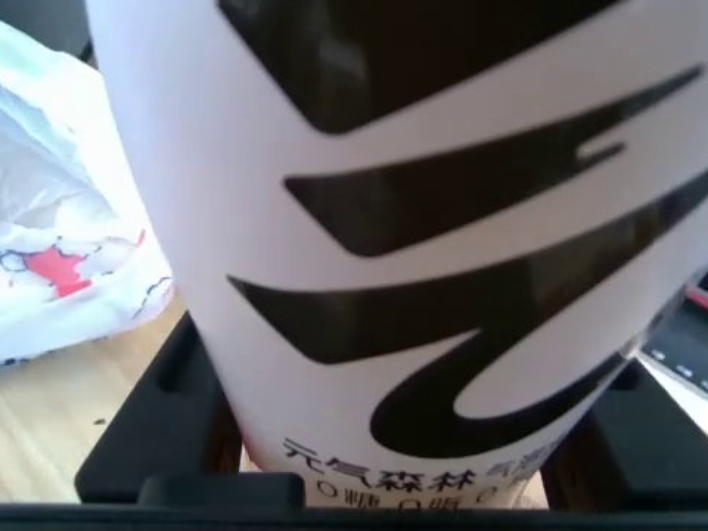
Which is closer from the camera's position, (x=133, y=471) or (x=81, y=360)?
(x=133, y=471)

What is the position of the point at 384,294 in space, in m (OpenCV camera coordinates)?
(0.003, 0.003, 0.051)

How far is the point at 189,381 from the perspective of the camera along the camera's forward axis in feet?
0.27

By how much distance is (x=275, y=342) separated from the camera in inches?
2.29

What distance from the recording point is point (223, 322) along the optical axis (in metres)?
0.06

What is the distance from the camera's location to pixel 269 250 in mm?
50

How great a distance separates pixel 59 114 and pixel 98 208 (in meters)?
0.08

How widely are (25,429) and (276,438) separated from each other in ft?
0.75

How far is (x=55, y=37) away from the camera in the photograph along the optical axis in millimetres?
543

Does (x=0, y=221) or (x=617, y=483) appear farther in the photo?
(x=0, y=221)

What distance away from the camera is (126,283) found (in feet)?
0.93

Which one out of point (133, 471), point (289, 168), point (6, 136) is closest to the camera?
point (289, 168)

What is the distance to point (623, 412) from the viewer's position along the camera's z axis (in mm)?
77

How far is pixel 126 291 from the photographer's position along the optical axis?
0.28 meters

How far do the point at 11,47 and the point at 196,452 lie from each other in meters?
0.40

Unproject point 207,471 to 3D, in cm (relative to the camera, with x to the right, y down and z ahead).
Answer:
(-2.1, 3.0, 6.9)

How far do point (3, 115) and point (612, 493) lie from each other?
0.46m

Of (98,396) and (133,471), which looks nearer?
(133,471)

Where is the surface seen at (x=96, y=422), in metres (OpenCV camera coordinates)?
(-0.145, 0.088, 0.267)

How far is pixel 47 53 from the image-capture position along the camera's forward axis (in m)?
0.36

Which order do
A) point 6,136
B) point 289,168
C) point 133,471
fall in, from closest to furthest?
point 289,168 → point 133,471 → point 6,136

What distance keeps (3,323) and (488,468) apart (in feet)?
0.82

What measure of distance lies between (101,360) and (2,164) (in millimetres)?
203
